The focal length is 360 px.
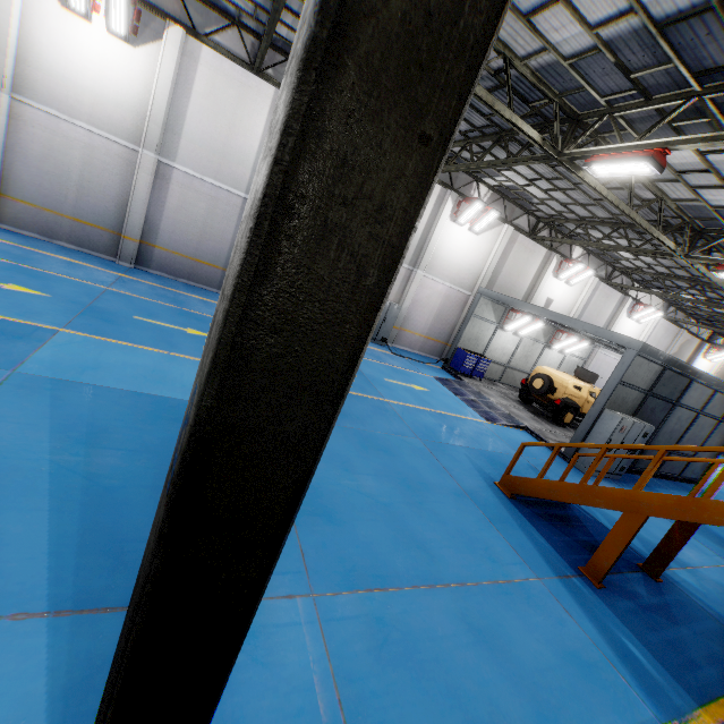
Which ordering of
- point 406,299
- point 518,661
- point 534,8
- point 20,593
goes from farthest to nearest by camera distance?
point 406,299 > point 534,8 > point 518,661 > point 20,593

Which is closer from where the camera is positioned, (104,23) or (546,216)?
(104,23)

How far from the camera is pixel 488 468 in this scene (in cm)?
929

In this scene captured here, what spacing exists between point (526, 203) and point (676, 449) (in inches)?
630

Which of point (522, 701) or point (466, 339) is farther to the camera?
point (466, 339)

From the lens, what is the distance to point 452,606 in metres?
4.70

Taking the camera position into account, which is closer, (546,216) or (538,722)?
(538,722)

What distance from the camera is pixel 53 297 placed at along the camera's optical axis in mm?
8644

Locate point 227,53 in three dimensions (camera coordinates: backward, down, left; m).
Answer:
(-12.43, -10.58, 4.63)

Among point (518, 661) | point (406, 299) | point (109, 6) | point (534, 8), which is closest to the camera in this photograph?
point (518, 661)

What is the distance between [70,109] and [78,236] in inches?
155

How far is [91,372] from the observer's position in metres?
6.40

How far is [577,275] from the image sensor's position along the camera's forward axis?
2145cm

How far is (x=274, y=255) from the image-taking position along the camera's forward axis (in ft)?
3.07

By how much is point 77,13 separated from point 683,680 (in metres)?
20.5

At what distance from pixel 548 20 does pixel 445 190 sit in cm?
1003

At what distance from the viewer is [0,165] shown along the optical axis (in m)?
11.4

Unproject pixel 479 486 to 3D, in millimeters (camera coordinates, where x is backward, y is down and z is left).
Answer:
(-8148, 2799, -2648)

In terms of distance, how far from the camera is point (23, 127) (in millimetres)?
11397

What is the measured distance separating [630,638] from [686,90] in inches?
406

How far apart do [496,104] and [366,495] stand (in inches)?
372

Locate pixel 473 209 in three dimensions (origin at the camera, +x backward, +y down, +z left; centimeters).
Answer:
(-1712, -722, -525)

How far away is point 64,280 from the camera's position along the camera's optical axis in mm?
9900
